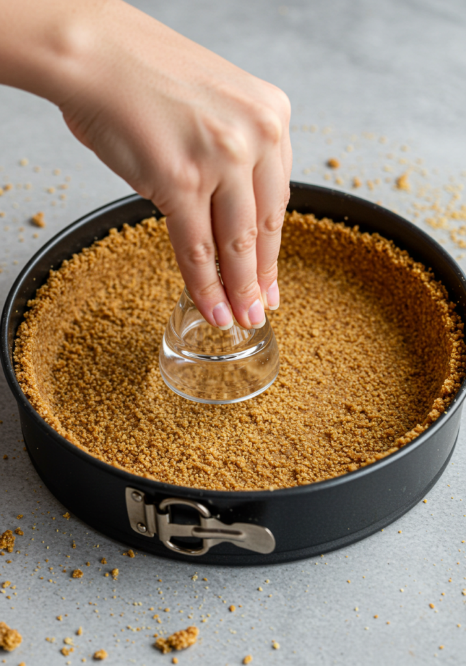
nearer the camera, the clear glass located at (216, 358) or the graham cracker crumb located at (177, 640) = graham cracker crumb
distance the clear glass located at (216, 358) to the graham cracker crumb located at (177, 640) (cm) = 16
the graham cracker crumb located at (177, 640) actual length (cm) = 2
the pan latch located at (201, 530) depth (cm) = 47
